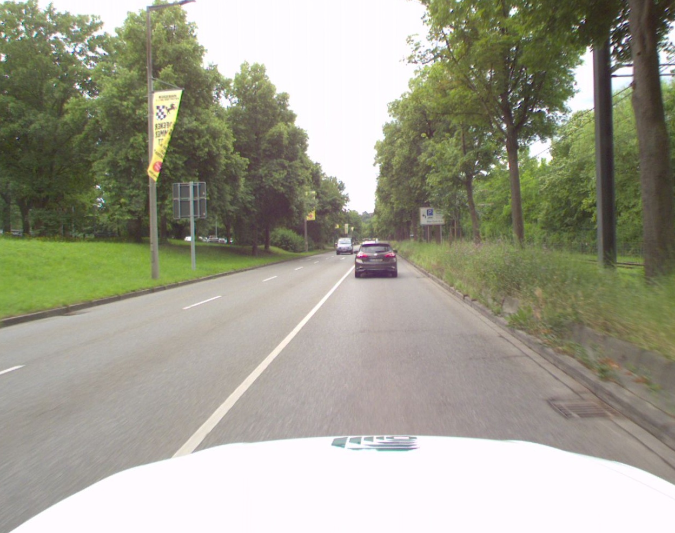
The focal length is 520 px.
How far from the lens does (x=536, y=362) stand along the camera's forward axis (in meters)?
6.36

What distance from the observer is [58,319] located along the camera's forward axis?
12412mm

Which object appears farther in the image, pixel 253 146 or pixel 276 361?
pixel 253 146

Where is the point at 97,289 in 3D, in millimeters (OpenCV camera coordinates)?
(-7317, 673, 16672)

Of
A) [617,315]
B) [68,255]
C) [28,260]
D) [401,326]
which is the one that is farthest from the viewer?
[68,255]

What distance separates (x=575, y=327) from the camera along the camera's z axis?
6746mm

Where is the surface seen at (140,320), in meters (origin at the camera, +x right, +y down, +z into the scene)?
(-4.03, 1.08, 11.19)

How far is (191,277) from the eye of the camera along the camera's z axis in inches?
908

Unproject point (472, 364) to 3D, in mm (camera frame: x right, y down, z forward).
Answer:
(1668, 1176, 6372)

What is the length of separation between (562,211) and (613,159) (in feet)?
144

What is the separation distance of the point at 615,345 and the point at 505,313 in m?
4.02

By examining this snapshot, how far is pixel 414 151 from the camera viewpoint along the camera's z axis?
37722mm

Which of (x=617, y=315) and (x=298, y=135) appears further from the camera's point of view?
(x=298, y=135)

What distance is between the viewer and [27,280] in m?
17.0

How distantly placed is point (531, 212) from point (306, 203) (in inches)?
1337

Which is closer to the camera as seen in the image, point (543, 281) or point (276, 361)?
point (276, 361)

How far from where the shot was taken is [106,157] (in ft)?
107

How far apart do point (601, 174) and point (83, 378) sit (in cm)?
1215

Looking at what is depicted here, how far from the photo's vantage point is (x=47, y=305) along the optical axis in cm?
1335

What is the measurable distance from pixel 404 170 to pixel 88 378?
33.4 meters

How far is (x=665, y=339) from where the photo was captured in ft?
16.3

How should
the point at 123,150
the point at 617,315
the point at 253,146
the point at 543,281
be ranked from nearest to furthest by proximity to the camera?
1. the point at 617,315
2. the point at 543,281
3. the point at 123,150
4. the point at 253,146

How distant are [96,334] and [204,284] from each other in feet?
40.2
